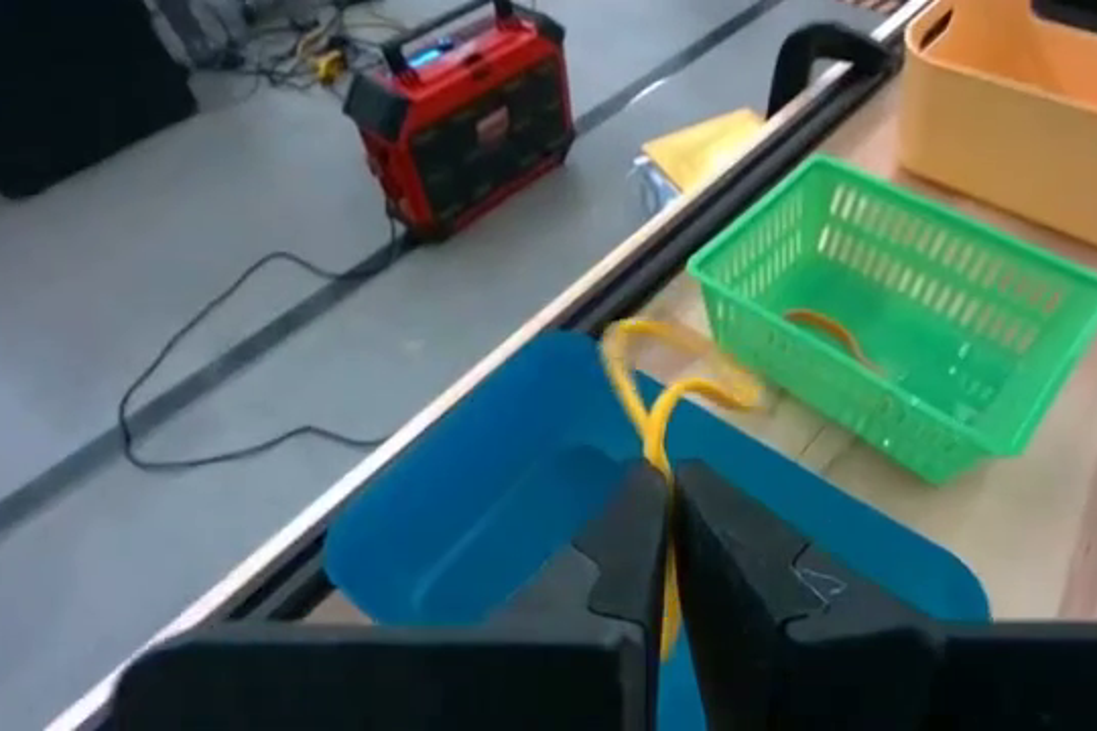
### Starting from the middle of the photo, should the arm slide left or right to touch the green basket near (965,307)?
right

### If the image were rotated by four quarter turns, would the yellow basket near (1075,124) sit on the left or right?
right

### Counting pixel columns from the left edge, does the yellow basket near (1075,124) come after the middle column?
yes

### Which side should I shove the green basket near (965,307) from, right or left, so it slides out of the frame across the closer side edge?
left

